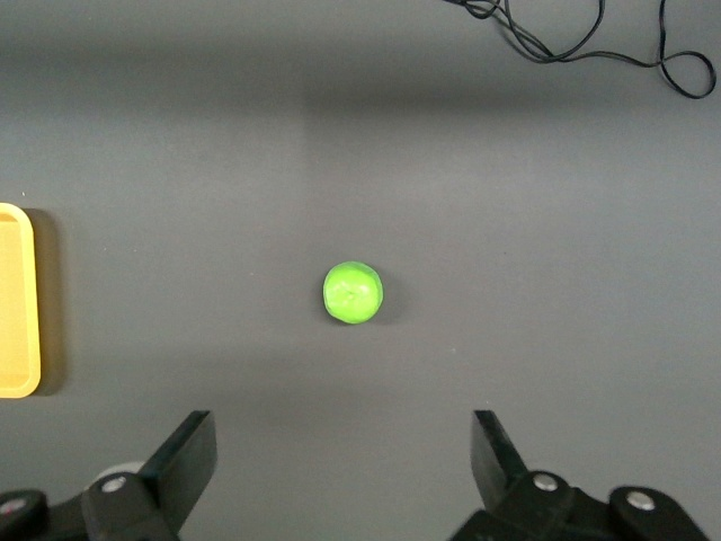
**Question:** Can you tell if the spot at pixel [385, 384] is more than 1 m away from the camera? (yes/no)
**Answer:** no

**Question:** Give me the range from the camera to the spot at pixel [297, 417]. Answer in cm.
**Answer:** 61.1 cm

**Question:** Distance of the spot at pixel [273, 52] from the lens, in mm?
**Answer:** 565 mm

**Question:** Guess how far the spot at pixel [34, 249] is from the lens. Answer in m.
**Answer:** 0.579 m

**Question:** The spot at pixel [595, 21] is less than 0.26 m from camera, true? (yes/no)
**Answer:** no

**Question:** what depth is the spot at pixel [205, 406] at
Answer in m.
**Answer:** 0.615 m

